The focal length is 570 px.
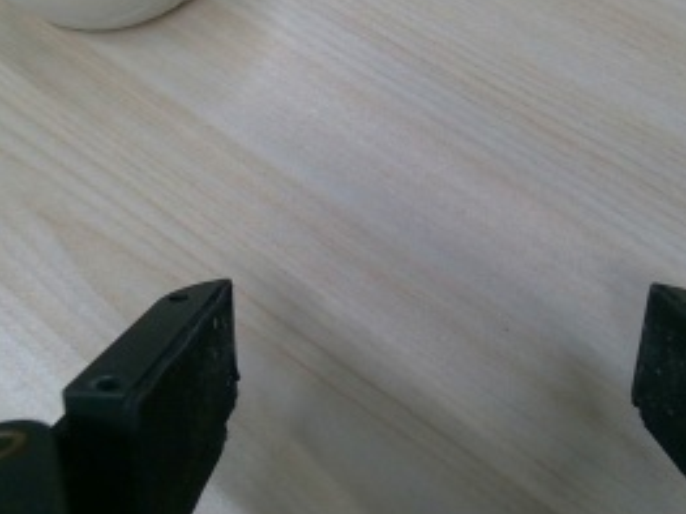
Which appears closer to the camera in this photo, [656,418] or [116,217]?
[656,418]

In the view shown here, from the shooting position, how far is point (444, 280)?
0.120 m

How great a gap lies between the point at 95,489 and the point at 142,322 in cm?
2.3

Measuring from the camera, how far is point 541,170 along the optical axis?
0.124 metres

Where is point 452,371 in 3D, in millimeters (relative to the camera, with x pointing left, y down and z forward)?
(-23, 23, 114)

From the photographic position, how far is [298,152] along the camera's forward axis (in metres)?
0.132

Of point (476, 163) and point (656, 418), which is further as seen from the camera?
point (476, 163)

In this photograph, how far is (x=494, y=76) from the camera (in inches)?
5.18

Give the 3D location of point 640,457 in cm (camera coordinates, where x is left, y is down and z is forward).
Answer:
(-5.8, 3.9, 10.6)

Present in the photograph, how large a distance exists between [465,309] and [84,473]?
7.7cm

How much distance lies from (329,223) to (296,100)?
1.26 inches

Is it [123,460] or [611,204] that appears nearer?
[123,460]

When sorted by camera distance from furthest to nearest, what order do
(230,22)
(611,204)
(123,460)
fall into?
(230,22), (611,204), (123,460)

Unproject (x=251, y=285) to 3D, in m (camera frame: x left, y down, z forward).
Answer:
(0.019, 0.006, 0.124)

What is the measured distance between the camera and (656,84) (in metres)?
0.126

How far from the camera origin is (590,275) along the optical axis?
0.116 metres

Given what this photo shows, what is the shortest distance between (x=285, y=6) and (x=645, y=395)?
0.121m

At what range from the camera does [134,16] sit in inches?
5.44

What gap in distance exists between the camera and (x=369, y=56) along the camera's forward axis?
5.39 inches

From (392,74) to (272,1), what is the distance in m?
0.037

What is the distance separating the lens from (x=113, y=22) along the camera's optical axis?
13.8cm

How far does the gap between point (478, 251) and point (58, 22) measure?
0.112 m

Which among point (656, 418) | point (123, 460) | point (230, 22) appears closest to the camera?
point (123, 460)
